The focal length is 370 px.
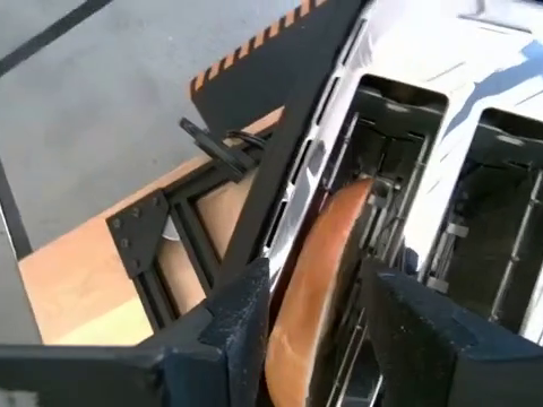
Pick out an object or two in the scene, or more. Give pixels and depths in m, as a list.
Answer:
- tan bagel (313, 282): 0.130 m

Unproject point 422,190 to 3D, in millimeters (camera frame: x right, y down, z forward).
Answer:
(55, -5, 132)

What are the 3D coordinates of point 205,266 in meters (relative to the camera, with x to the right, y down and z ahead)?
(-0.054, 0.051, 0.301)

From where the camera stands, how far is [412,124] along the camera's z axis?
0.143 meters

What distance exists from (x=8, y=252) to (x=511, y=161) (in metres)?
1.679

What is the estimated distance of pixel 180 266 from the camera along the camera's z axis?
311 mm

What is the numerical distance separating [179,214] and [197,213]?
0.049 feet

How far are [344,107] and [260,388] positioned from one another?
0.363ft

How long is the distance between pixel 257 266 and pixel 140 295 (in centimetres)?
23.5

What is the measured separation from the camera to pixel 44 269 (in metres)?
0.347

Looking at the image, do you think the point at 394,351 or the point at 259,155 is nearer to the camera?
the point at 394,351

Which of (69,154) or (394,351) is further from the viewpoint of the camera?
(69,154)

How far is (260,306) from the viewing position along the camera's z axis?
8.3 cm

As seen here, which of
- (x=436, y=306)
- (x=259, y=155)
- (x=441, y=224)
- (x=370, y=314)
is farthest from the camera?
(x=259, y=155)

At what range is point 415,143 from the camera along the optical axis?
0.147m

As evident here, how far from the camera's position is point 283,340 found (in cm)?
13.0

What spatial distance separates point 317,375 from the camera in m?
0.128

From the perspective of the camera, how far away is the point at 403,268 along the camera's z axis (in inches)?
5.09
